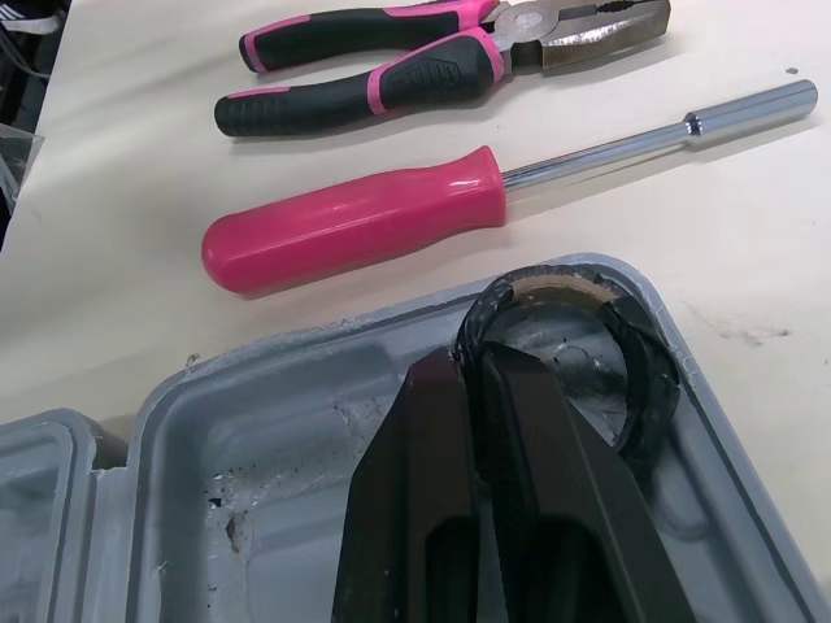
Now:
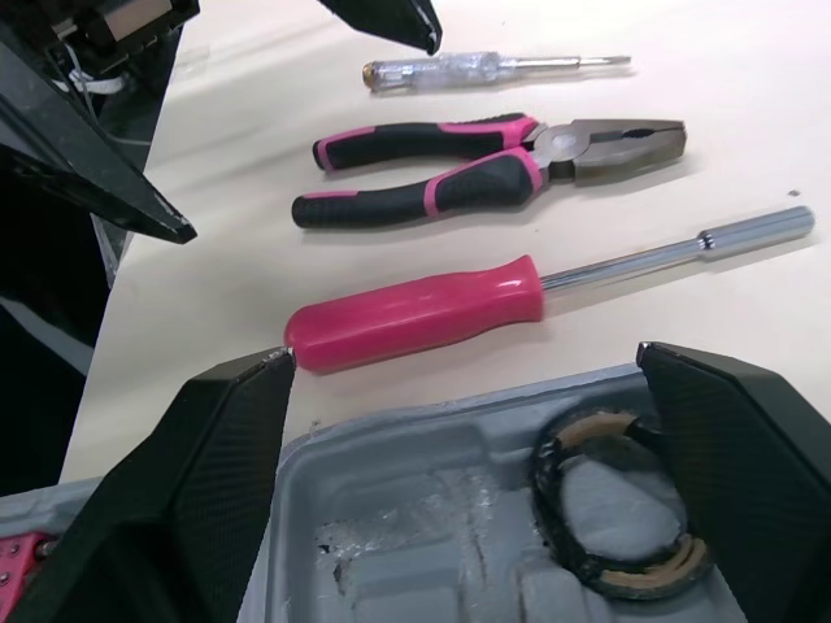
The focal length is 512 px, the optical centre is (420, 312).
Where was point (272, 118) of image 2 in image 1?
[197, 20]
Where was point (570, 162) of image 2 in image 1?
[536, 43]
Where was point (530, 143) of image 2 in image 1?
[490, 24]
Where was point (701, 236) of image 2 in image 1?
[688, 119]
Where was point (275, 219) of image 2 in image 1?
[201, 130]
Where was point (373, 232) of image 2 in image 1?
[311, 138]
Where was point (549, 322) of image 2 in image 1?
[513, 226]
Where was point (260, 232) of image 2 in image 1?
[183, 146]
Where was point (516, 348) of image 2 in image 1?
[474, 257]
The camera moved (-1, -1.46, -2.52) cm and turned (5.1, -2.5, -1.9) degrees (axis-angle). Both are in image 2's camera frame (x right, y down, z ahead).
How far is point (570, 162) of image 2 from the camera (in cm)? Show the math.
Same point in image 1: (536, 43)
Lens distortion: small
Without the rotation = (536, 43) rotated by (-5.1, 2.5, 1.9) degrees = (562, 100)
Disparity in y = 100 - 162 = -62 px
Pixels from centre = 100 - 312 = -212 px
Depth = (focal length × move down - pixels from centre × move ahead) / disparity = (512 × (-1.46) - (-212) × (-2.52)) / (-62) = (-747.52 - 534.24) / (-62) = -1281.76 / (-62) = 20.7 cm
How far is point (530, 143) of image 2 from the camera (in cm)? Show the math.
Same point in image 1: (490, 24)
Lens distortion: small
Without the rotation = (490, 24) rotated by (-5.1, 2.5, 1.9) degrees = (518, 82)
Disparity in y = 82 - 143 = -61 px
Pixels from centre = 82 - 312 = -230 px
Depth = (focal length × move down - pixels from centre × move ahead) / disparity = (512 × (-1.46) - (-230) × (-2.52)) / (-61) = (-747.52 - 579.6) / (-61) = -1327.12 / (-61) = 21.8 cm
